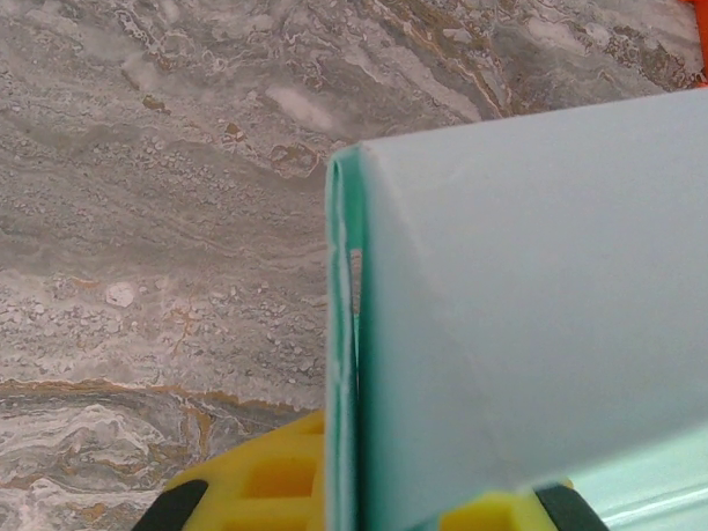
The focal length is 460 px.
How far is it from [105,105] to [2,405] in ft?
0.412

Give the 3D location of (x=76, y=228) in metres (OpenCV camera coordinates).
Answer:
(-0.113, -0.015, 0.184)

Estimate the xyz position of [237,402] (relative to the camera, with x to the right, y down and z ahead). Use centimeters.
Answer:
(-4.9, 5.8, 19.3)

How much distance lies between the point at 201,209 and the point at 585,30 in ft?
0.791

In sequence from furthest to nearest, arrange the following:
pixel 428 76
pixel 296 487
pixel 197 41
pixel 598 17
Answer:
pixel 598 17 > pixel 428 76 > pixel 197 41 > pixel 296 487

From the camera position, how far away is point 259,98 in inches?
8.22

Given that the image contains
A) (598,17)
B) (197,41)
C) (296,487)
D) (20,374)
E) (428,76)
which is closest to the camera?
(296,487)

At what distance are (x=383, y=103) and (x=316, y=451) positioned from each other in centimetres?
18.9

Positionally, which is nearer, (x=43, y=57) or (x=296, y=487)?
(x=296, y=487)

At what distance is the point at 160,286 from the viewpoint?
19.0 centimetres

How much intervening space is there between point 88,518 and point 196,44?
0.202m

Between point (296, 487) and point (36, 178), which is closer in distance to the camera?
point (296, 487)

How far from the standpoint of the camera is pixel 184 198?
0.643 feet

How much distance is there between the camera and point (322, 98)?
0.216 metres

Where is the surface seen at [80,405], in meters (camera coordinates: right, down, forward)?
(-0.108, 0.055, 0.179)

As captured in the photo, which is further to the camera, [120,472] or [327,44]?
[327,44]

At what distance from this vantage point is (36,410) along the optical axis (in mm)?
175

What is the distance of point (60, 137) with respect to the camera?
186 mm

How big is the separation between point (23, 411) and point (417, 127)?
0.209 m

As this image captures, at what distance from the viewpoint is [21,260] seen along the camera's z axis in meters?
0.178

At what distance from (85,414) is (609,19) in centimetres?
34.3

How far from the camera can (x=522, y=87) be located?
246 mm

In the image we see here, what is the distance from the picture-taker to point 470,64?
239 millimetres
